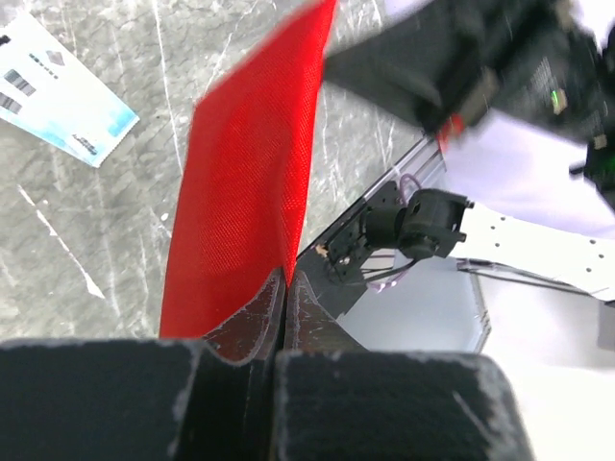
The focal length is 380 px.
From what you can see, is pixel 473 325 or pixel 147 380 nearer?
pixel 147 380

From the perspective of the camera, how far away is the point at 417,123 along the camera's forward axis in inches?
9.42

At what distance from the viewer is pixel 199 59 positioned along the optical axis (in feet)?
1.248

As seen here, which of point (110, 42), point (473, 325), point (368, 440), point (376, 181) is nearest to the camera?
point (368, 440)

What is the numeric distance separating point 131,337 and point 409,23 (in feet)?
1.081

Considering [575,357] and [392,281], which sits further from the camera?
[575,357]

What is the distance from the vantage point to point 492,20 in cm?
19.2

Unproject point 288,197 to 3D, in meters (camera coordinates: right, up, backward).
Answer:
(-0.007, 0.014, -0.145)

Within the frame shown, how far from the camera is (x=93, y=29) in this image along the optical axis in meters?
0.311

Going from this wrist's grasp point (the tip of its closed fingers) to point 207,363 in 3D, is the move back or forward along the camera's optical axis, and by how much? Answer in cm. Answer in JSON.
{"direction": "back", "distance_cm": 11.1}

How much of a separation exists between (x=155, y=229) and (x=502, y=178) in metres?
0.637

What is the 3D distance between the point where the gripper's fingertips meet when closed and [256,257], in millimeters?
17

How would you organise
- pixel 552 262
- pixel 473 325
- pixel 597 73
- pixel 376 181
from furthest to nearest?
pixel 473 325 > pixel 376 181 > pixel 552 262 > pixel 597 73

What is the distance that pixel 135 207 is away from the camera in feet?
1.110

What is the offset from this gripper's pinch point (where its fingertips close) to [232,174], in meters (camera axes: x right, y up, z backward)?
(-0.027, 0.044, -0.019)

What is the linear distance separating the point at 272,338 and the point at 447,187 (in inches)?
30.27

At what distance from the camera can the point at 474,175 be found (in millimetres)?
743

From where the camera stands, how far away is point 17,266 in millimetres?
278

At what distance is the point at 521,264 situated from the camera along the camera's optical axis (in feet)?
1.448

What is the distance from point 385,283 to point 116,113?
0.456 meters

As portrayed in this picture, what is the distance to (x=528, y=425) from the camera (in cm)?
114.4

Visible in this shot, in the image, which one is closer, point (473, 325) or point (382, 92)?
point (382, 92)

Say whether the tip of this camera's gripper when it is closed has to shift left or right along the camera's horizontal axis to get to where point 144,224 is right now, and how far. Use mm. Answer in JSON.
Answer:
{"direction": "left", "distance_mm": 142}

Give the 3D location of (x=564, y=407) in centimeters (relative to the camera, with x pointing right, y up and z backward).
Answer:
(71.0, -48.1, -102.3)

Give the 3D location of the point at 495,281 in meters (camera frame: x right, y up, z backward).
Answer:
(0.479, -0.124, -0.948)

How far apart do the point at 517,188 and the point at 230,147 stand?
2.258 feet

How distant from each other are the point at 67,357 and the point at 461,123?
0.232 metres
